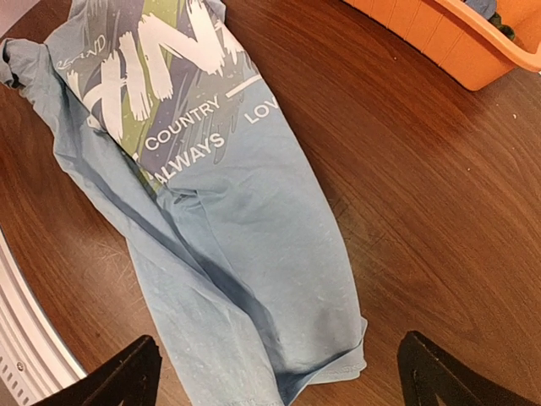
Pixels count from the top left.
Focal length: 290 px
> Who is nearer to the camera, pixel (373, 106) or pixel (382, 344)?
pixel (382, 344)
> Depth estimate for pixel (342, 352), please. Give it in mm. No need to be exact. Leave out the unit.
178
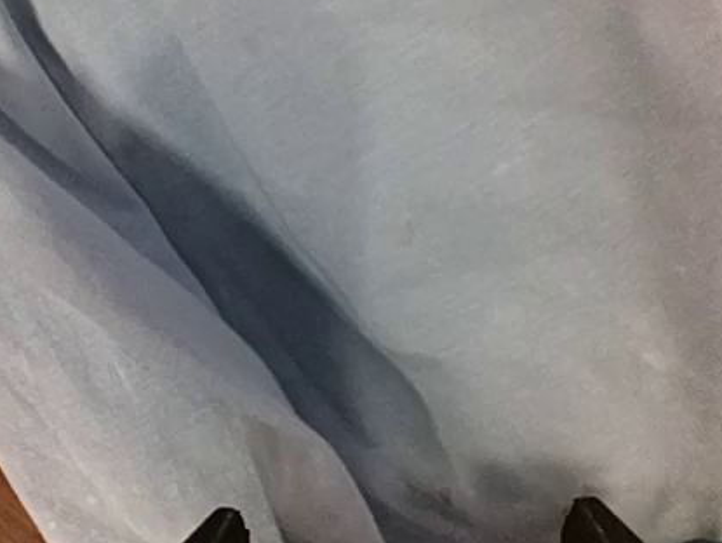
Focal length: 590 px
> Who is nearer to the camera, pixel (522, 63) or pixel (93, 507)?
pixel (522, 63)
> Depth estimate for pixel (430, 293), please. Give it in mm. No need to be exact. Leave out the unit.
88
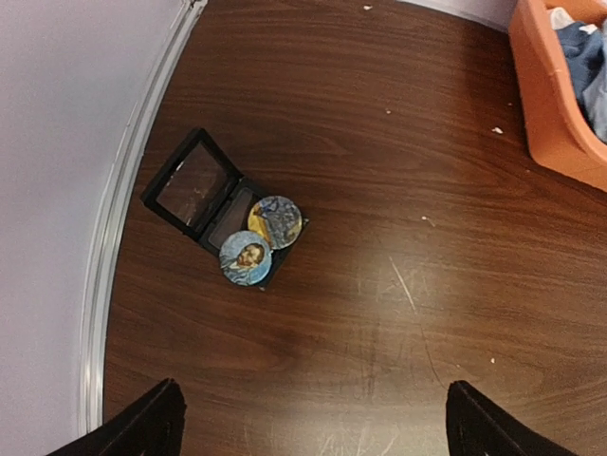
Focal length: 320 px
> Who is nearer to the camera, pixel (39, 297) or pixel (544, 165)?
pixel (39, 297)
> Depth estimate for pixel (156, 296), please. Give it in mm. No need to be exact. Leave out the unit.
258
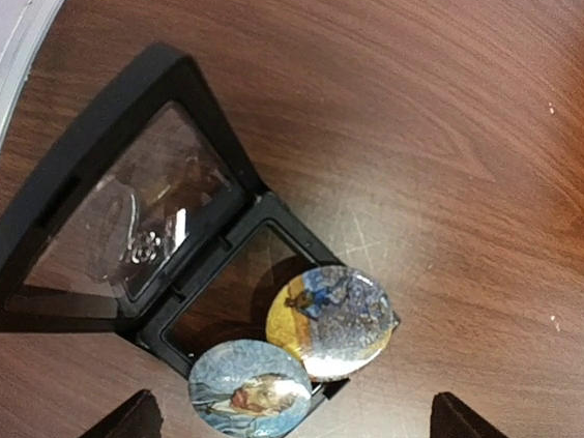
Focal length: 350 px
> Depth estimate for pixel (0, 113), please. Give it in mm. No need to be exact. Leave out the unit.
105
